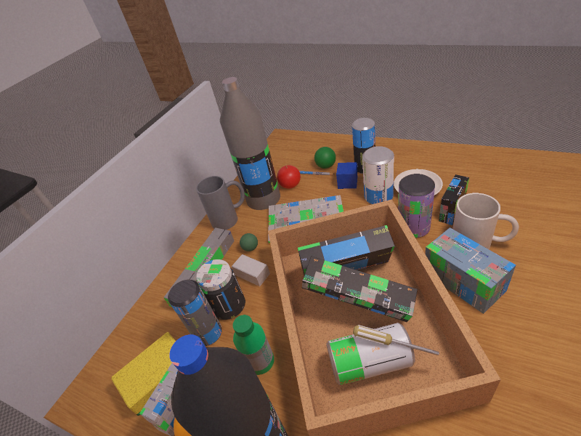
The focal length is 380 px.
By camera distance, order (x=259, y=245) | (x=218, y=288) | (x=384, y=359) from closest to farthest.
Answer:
1. (x=384, y=359)
2. (x=218, y=288)
3. (x=259, y=245)

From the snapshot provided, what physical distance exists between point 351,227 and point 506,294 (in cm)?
30.2

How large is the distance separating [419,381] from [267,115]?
2.418m

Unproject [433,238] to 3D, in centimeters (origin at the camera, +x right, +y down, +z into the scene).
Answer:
(29.2, 4.2, 78.2)

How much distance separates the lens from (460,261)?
64.1cm

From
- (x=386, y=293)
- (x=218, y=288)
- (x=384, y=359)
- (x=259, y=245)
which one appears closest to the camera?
(x=384, y=359)

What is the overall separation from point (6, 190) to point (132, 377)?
1.503 m

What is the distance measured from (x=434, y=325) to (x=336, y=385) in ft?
0.637

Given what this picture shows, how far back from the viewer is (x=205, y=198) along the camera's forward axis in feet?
2.761

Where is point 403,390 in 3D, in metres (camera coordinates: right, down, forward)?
(0.170, 0.260, 0.576)

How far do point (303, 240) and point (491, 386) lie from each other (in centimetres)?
41.1

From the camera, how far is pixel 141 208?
103.9cm

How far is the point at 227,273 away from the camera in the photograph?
0.666 m

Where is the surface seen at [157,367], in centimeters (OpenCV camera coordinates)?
(-22.1, 24.9, 63.8)

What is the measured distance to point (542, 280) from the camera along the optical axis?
671 millimetres

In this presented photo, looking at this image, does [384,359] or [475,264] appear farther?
[475,264]

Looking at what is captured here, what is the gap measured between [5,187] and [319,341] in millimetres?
1728

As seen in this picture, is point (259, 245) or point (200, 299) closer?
point (200, 299)

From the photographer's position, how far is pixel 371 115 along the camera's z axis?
251.4 cm

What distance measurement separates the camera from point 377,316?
67.3cm

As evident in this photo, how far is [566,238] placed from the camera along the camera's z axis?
72.7 centimetres

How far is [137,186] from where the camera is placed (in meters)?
1.012
